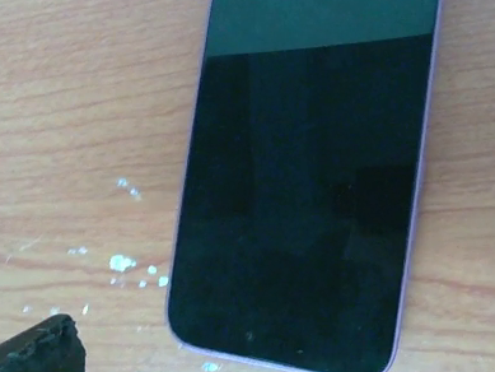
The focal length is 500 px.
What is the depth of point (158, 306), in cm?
16.6
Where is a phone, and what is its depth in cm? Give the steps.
Pixel: (304, 173)
Opposite edges: (195, 108), (423, 142)
Apparent size = √((423 - 195)² + (142 - 108)²) = 231 px
Real size ≈ 7.1 cm
Distance = focal length × real size / apparent size = 500 × 7.1 / 231 = 15.4 cm
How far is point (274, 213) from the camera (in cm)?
15.1
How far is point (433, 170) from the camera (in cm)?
15.1
